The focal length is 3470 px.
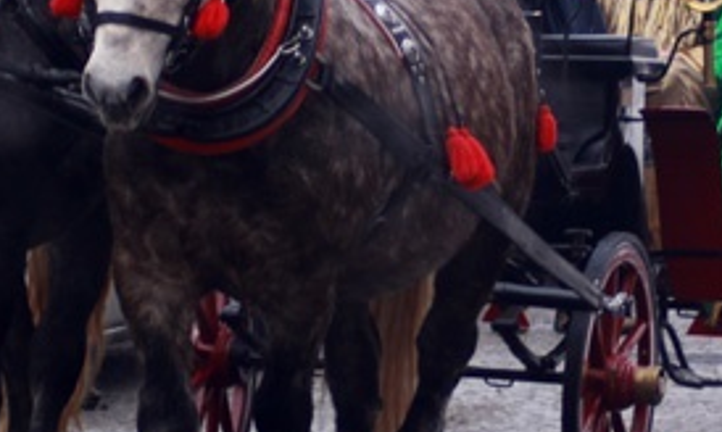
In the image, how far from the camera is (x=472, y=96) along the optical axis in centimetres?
883

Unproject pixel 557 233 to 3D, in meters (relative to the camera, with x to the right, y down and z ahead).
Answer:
(0.58, 0.05, 10.28)

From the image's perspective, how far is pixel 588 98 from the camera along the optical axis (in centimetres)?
1006

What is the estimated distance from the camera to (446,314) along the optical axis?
30.7 feet

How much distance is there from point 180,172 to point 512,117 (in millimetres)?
1613

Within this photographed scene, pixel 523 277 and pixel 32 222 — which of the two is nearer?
pixel 32 222

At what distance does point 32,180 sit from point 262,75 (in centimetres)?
85

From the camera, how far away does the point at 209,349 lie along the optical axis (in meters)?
10.00

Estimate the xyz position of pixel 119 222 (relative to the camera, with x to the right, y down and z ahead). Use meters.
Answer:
(-0.54, 0.01, 7.79)

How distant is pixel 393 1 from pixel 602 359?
4.89ft

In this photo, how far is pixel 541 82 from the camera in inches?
397

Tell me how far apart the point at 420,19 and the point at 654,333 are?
66.8 inches

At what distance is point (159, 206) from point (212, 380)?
2.30 m

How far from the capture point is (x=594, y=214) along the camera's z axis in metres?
10.2

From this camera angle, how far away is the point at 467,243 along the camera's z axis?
9.27 metres

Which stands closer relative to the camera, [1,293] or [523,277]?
[1,293]

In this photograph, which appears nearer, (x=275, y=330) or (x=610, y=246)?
(x=275, y=330)

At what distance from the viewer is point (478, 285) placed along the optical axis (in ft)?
30.7

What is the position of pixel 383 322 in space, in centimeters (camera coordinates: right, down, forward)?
(6, 29, 928)

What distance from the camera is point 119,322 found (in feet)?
40.6

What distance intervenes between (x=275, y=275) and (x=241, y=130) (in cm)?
37
